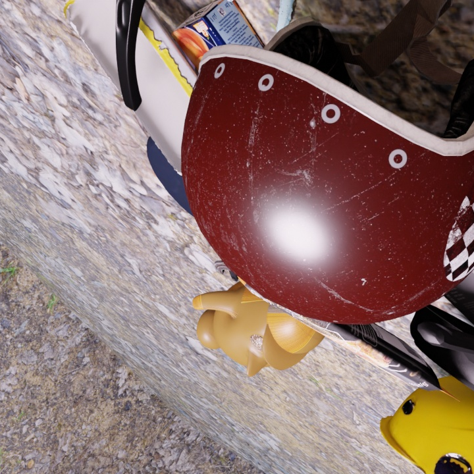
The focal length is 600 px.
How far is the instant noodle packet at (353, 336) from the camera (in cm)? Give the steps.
Endpoints: (240, 279), (435, 390)
True span ≈ 20.7 cm
Span in the image = √((435 - 240)² + (390 - 279)²) = 224 px
Distance = focal length · true span / span in the image = 600 · 20.7 / 224 = 55.4 cm
